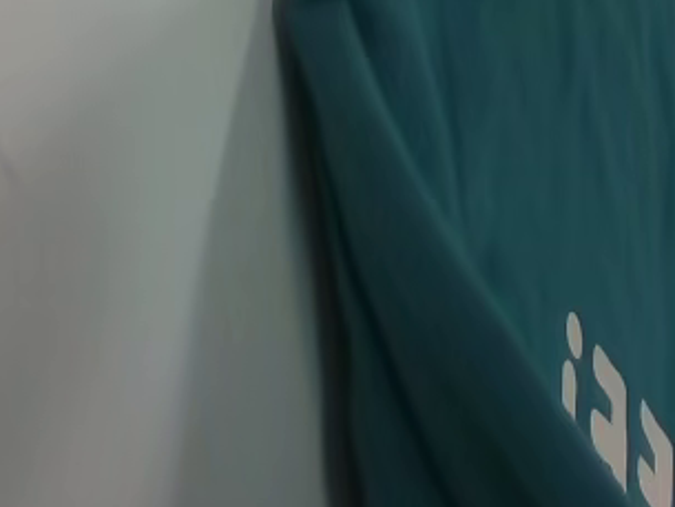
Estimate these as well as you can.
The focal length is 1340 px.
Prompt: Check: the spot at (167,392) nearer than 0.51 meters to camera? Write 1 for yes and 0 for no.
Response: 1

Prompt: How far away from the viewer does the spot at (629,295) sit (meters)? Roughly is fine. Leave out the unit.
Response: 0.42

Prompt: What's the length of the vector from the spot at (419,483) to the spot at (607,182) (meters)? Roughly is fine. Leave out the unit.
Response: 0.19

Prompt: Given the spot at (450,428) and the spot at (607,182), return the one farther from the camera.
Response: spot at (607,182)

